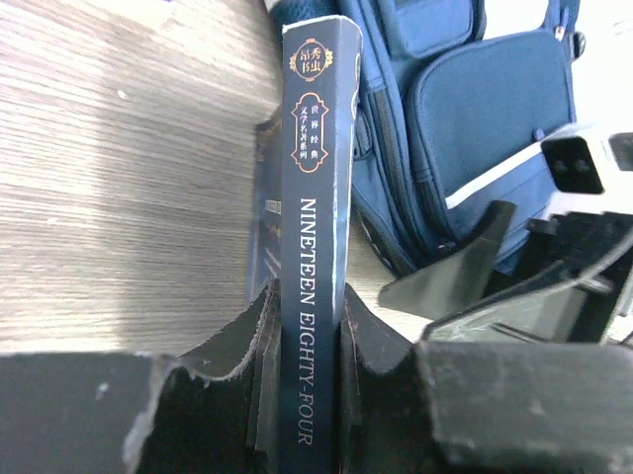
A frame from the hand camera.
How far is it from the student bag at 465,118 over to point 6,108?
=> 27.9cm
hey which is further back, the student bag at 465,118 or point 126,51
=> The student bag at 465,118
Which is the closer of the two, point 96,221 or point 392,144?
=> Point 96,221
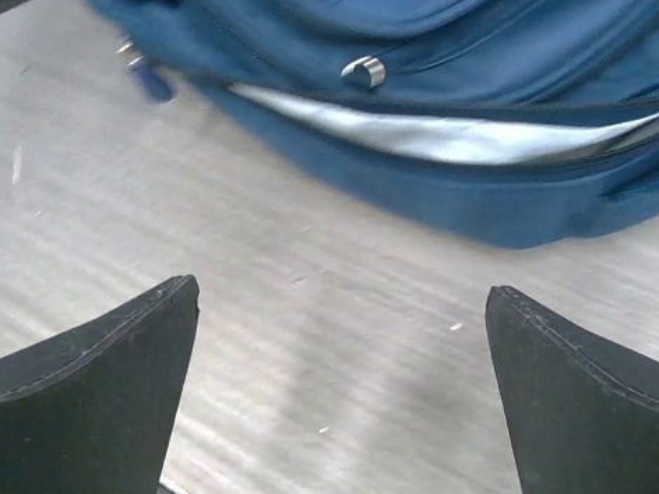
How far is it from point 126,83 over to point 561,198?
=> 25.7cm
hey which is further back, point 351,490 or point 94,71
=> Point 94,71
Which is the closer of the two, point 561,198 or point 126,83?
=> Point 561,198
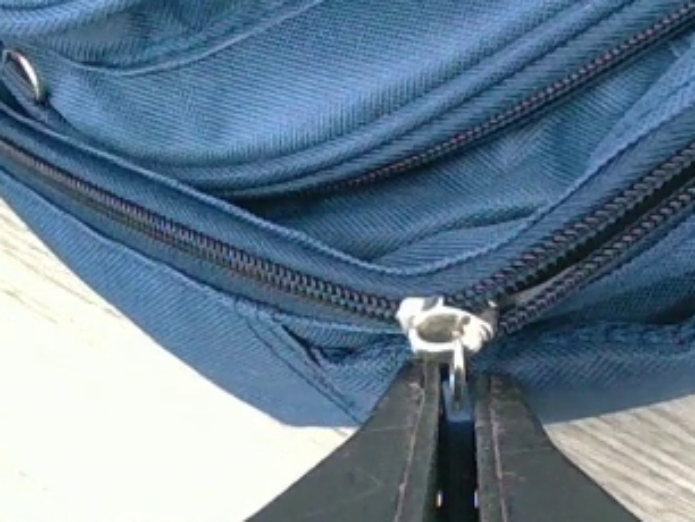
How far is it from point 198,452 over to the silver slider at 437,325?
=> 11.4cm
hey which is further back, point 189,348 or the silver slider at 437,325
=> Point 189,348
Which is the closer of the two, point 382,421 or point 198,452?
=> Point 382,421
